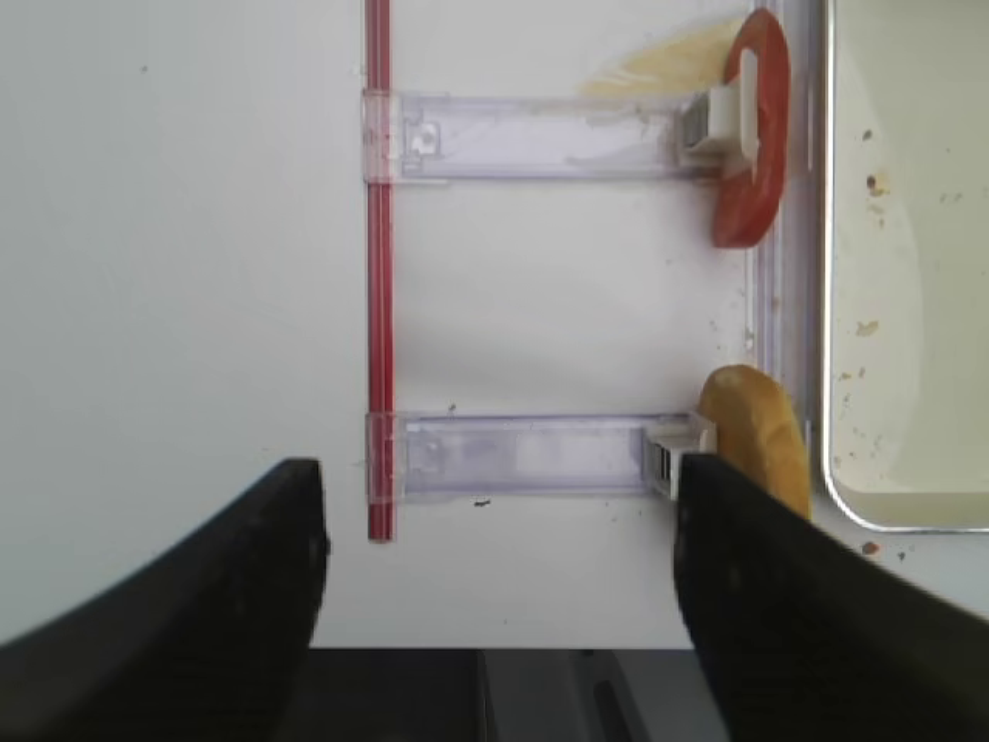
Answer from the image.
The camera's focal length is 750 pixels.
Input: Right or left: which way to slide the gripper toward the tomato slice? Tell me briefly.
Output: Right, that's it.
